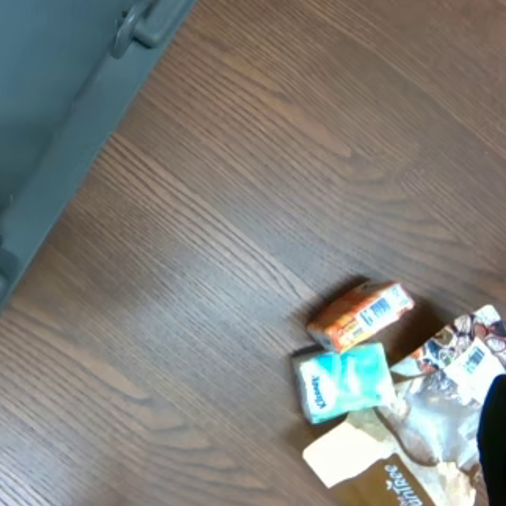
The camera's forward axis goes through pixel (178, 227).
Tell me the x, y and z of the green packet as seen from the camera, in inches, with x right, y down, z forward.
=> (5.5, 5.0, 16.7)
